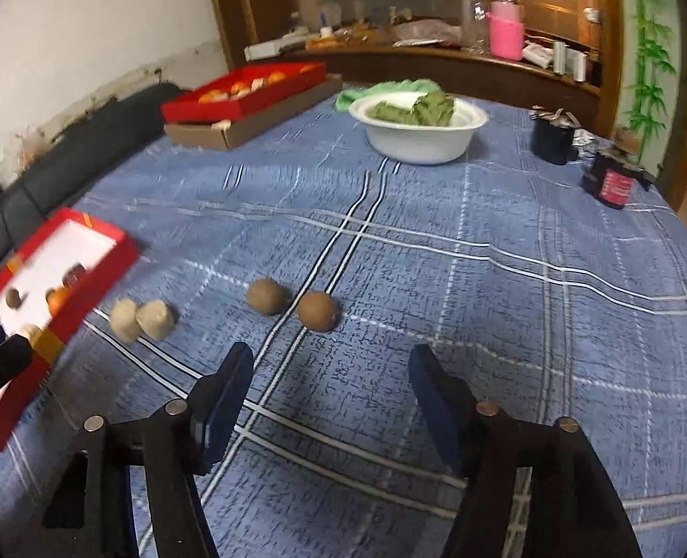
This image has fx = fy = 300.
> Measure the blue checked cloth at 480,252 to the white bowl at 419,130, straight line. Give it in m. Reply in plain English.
Roughly 0.127 metres.
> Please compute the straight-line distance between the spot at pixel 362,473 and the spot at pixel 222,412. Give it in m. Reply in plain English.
Roughly 0.075 metres.
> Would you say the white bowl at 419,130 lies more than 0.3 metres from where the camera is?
no
